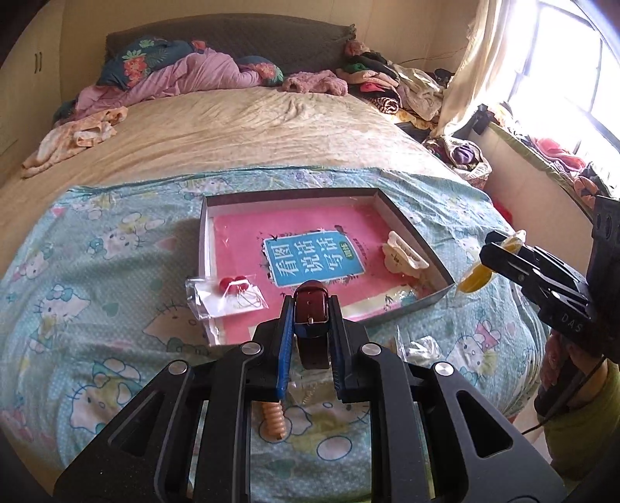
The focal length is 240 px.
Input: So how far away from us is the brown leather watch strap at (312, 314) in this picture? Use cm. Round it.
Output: 11 cm
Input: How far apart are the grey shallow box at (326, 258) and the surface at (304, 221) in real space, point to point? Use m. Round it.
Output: 0.08 m
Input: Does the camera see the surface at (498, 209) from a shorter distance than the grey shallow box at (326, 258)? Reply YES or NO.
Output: NO
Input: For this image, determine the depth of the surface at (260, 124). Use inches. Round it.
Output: 27 in
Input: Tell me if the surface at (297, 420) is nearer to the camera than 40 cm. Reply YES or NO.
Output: YES
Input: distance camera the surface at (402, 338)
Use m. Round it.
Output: 0.26 m
